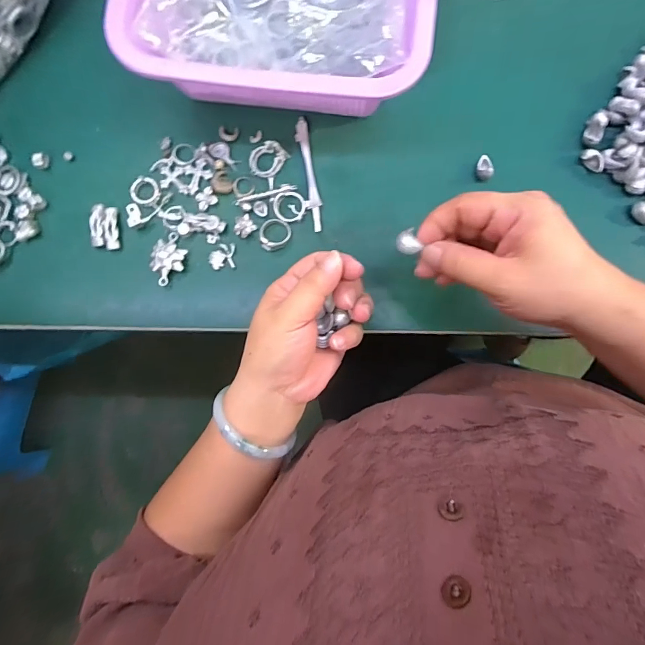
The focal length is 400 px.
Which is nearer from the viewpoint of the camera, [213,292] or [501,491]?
[501,491]

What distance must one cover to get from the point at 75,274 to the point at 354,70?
10.78 inches

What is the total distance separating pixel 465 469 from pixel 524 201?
0.150m

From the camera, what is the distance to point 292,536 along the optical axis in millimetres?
215

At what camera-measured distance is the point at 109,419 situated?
1.041 m

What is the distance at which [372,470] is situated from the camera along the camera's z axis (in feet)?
0.752

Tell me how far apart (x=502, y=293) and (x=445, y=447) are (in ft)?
0.311

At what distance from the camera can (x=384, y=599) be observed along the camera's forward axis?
0.179 metres

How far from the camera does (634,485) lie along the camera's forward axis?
0.567 feet

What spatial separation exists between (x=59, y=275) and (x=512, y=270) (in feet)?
1.137

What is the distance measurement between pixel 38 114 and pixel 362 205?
0.970 feet

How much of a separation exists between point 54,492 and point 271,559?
1.099 m

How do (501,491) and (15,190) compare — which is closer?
(501,491)

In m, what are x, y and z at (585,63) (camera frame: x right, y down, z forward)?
(0.233, -0.229, 0.354)

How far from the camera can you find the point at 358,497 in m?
0.217

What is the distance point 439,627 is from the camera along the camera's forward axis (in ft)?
0.539

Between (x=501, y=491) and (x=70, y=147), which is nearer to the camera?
(x=501, y=491)

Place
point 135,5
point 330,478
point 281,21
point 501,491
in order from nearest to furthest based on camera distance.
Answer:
1. point 501,491
2. point 330,478
3. point 135,5
4. point 281,21

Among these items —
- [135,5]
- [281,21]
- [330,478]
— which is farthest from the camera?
[281,21]

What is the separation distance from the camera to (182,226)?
1.101ft

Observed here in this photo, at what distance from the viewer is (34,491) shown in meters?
1.014

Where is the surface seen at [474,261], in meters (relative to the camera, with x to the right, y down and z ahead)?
(0.090, -0.036, 0.235)

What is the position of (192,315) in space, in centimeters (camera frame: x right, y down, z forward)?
(-11.0, -0.6, 33.8)
